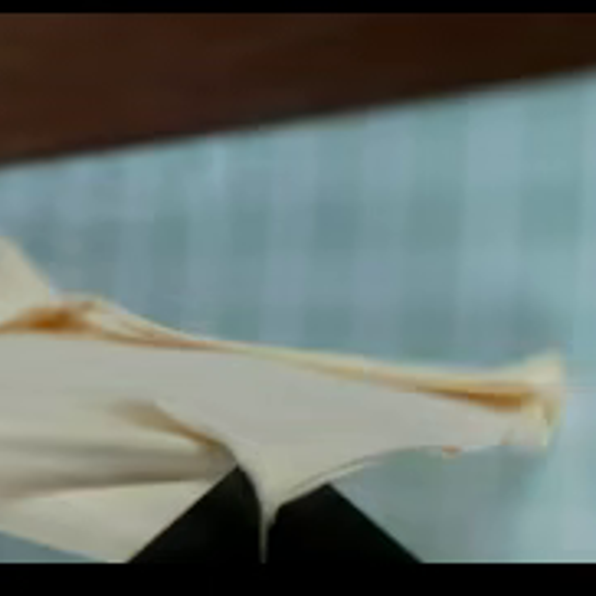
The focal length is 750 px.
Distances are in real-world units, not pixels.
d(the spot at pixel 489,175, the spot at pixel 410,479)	0.212m
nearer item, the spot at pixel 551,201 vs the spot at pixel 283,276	the spot at pixel 551,201
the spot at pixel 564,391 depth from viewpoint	0.477m
